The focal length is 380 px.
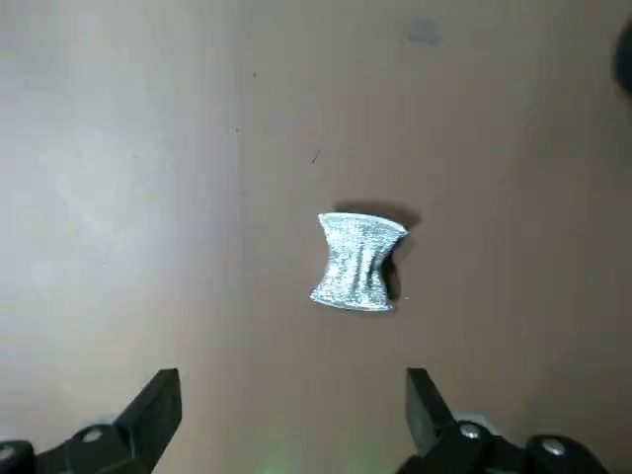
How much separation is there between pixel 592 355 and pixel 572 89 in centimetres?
32.4

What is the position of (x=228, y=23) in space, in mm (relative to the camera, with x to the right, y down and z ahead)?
(-82, -200, 352)

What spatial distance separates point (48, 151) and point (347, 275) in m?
0.346

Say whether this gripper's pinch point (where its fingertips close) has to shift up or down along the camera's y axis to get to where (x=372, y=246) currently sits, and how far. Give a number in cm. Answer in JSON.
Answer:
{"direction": "up", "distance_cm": 4.7}

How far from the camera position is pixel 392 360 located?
48.7cm

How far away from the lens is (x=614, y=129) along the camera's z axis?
372mm

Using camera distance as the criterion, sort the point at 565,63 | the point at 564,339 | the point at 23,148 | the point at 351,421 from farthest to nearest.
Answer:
the point at 351,421, the point at 564,339, the point at 23,148, the point at 565,63

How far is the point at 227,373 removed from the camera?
0.504m

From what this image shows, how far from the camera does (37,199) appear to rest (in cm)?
42.5

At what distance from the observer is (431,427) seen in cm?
10.6

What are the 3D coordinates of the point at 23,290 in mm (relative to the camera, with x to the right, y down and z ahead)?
(-364, 65, 469)

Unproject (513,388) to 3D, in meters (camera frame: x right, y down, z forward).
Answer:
(0.256, 0.196, 0.496)

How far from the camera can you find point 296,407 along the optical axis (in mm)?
522

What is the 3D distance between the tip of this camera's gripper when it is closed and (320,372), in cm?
36.4

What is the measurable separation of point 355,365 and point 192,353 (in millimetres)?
212

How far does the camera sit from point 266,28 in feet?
1.156

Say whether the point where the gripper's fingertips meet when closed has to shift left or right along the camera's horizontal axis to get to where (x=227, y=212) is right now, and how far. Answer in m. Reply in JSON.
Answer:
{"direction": "left", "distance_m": 0.090}

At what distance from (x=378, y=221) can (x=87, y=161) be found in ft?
1.035

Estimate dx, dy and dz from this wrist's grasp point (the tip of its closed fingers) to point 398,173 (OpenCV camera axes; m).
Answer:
(0.093, -0.123, 0.242)

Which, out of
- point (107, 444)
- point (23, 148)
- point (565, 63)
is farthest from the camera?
point (23, 148)

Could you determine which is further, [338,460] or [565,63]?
[338,460]

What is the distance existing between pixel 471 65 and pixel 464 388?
390 millimetres

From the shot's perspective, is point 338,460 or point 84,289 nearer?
point 84,289

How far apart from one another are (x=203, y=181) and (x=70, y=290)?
0.751 feet

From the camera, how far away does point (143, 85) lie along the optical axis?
375 millimetres

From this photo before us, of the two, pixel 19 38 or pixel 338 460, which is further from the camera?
pixel 338 460

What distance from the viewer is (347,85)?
1.207 feet
